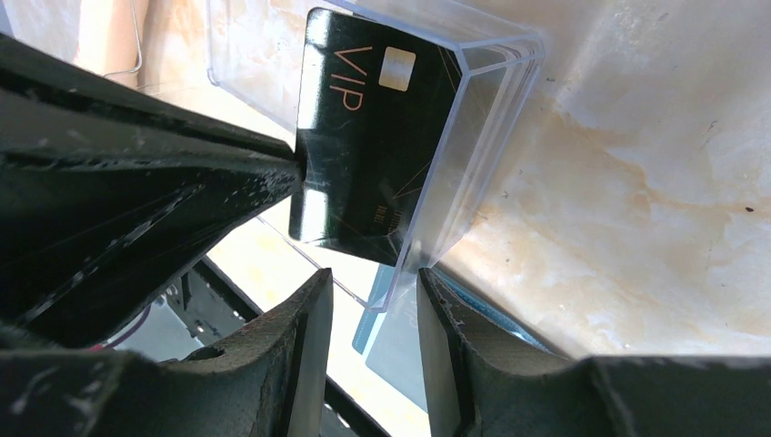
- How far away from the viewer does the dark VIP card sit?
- 11.1 cm
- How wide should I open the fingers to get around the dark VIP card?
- 4.3 cm
